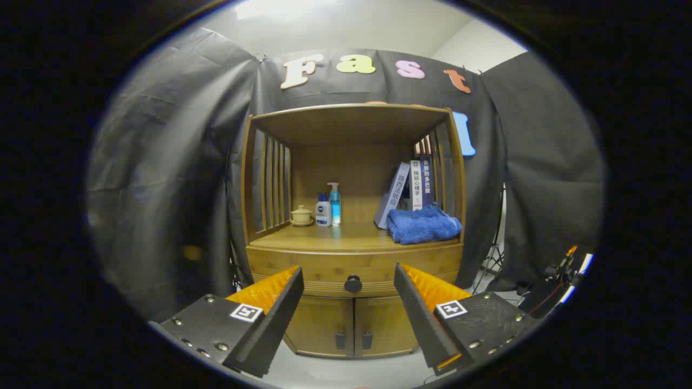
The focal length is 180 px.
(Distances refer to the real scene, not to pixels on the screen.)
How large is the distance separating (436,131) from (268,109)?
2.854ft

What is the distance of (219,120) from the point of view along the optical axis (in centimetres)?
58.8

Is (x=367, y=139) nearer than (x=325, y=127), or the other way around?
(x=325, y=127)

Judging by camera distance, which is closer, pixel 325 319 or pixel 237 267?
pixel 325 319

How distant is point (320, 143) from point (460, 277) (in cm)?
121.8

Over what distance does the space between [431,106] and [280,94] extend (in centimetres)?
88.4

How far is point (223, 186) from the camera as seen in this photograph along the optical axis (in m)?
0.689

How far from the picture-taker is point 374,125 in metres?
0.506

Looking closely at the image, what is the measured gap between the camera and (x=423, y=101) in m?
0.800

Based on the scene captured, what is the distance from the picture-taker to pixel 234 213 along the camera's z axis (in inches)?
28.02

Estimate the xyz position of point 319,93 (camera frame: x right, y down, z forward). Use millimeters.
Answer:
(-167, -683, 788)

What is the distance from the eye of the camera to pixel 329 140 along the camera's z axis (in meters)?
0.651

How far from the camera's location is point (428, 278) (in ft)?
0.361

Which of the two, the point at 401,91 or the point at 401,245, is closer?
the point at 401,245

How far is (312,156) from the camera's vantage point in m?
0.733

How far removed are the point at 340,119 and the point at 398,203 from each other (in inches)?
15.63

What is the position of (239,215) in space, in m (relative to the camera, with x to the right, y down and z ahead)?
(-0.520, 0.073, 0.714)
